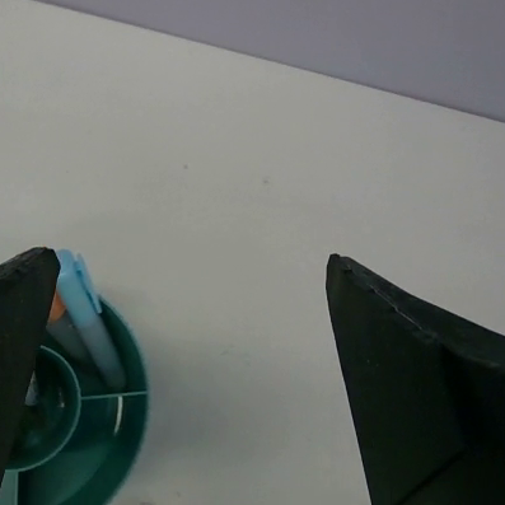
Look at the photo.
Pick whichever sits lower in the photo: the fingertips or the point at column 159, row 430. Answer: The point at column 159, row 430.
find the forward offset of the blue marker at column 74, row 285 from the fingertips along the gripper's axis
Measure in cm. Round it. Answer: 6 cm.
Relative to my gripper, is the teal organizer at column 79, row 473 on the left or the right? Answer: Left.
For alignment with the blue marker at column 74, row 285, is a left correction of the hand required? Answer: Yes.
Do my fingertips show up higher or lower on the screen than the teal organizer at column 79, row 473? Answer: Higher.
